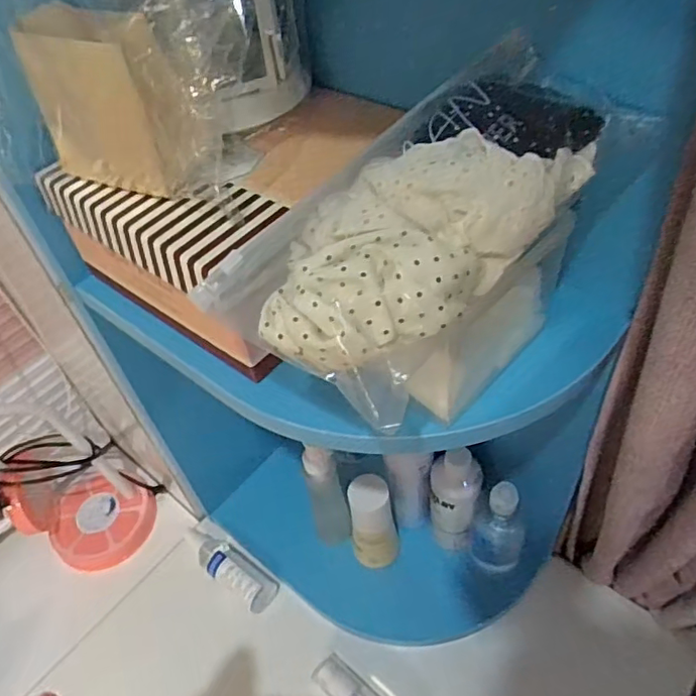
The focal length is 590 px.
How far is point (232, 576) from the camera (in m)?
0.695
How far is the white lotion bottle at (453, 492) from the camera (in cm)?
62.5
